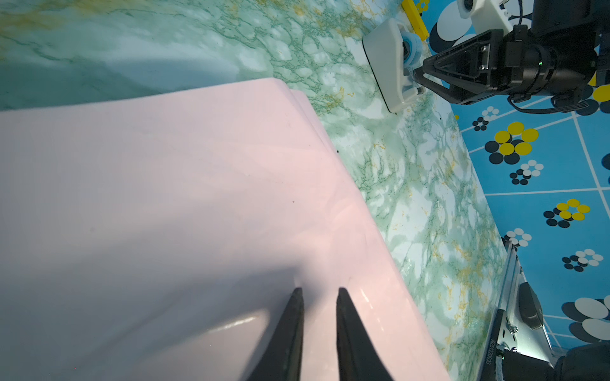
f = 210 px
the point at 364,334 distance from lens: 6.8 cm
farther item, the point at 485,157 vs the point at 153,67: the point at 485,157
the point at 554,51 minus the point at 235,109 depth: 15.0 cm
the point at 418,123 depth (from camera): 38.9 cm
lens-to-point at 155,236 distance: 7.4 cm
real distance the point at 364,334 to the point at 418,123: 39.0 cm
